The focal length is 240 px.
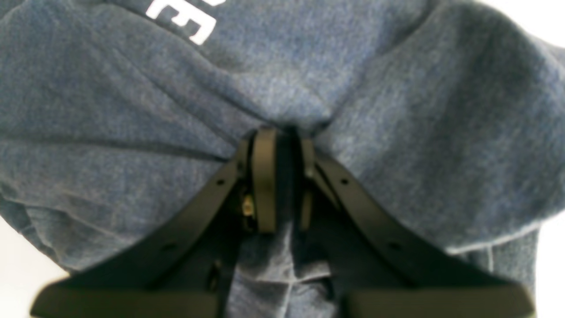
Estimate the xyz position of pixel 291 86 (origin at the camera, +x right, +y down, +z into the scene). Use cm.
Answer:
(0.3, -3.0, 9.8)

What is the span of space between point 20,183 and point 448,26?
0.649 ft

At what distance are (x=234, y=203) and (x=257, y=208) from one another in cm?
1.0

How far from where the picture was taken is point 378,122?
0.097 metres

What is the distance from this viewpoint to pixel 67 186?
10.7 cm

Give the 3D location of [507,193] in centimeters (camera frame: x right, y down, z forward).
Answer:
(8.1, 1.2, 8.7)

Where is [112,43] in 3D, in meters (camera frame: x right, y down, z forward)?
(-0.076, -0.051, 0.106)

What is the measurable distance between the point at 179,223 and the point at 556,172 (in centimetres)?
12.2

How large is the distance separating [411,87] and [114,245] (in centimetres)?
14.8

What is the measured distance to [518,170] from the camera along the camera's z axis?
0.086m

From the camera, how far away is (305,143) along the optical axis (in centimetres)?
9.2

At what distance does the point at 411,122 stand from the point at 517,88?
36 millimetres

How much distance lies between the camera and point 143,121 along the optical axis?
10.5cm

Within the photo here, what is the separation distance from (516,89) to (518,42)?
0.017 metres

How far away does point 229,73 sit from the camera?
0.325 ft

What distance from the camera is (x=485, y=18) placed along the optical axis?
0.091 metres

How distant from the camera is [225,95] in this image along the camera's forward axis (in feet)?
0.328

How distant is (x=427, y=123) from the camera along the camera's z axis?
0.097 m
